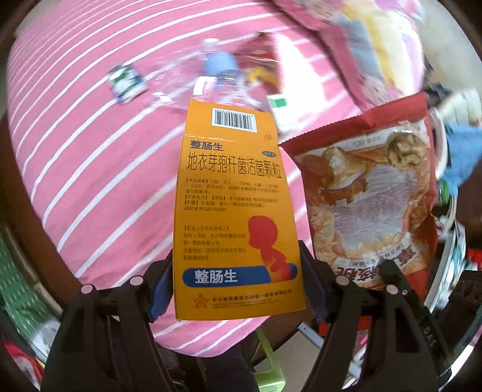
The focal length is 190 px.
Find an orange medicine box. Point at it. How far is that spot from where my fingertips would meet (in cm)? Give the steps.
Where the fingertips would meet: pixel (239, 245), depth ≈ 13.1 cm
Orange medicine box: pixel (235, 211), depth ≈ 10.3 cm
Ahead = object depth − fingertip depth = 10.3 − 13.1 = -2.8 cm
Right of the fingertips ≈ -0.2 cm
Down from the fingertips ≈ -2.7 cm
Total distance = √(ahead² + right² + down²) = √((-2.8)² + (-0.2)² + (-2.7)²) = 3.9 cm
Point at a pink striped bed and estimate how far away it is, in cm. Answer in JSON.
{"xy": [90, 157], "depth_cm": 24.3}
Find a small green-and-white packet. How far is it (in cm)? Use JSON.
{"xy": [125, 82], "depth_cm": 25.4}
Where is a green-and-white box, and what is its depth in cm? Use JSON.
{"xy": [280, 105], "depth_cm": 31.8}
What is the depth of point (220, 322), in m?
0.323
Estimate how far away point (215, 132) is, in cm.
12.4
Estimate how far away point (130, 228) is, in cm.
26.8
